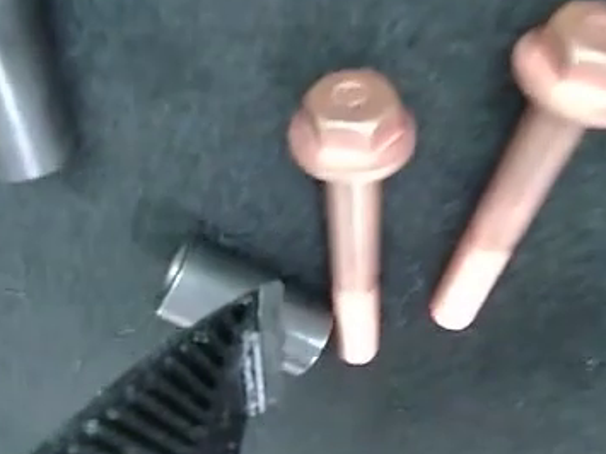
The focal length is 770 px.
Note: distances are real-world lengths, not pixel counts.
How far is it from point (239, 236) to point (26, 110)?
0.148 ft

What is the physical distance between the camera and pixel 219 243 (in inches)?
6.11

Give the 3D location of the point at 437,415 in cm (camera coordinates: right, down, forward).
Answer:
(3.1, 4.3, 17.8)

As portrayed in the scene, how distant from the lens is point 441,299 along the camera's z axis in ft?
0.48

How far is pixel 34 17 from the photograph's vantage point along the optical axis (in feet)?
0.41

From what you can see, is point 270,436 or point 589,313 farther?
point 270,436

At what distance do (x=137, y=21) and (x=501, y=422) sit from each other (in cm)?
11.6

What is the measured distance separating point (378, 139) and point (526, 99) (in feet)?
0.08

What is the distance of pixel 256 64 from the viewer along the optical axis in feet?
0.41

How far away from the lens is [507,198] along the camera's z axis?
0.12 meters

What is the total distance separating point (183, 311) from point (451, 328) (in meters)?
0.05

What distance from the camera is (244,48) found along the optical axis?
0.403 feet

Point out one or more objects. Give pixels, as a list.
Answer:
- short sleeve (231,294)

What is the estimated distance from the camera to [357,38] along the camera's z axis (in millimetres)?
116

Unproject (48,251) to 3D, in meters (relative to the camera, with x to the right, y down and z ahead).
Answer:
(-0.054, 0.005, 0.168)

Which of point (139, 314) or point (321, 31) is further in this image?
point (139, 314)

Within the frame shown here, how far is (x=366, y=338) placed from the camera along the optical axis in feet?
0.53

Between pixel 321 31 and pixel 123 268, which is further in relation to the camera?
pixel 123 268
